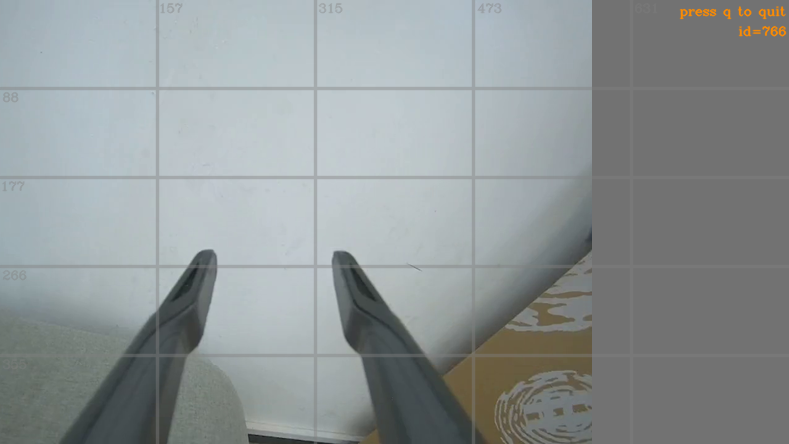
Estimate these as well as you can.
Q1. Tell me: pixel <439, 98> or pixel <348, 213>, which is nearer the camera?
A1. pixel <439, 98>

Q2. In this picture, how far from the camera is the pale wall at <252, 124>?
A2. 35.7 cm

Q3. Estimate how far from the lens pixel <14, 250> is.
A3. 37.2 cm

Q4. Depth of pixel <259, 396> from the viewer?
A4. 65.2 cm

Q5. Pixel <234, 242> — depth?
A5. 44.0 cm

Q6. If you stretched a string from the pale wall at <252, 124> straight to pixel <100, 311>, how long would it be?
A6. 37.2 cm

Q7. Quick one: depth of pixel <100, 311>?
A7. 45.2 cm

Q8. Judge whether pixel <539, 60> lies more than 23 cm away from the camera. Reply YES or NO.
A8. YES

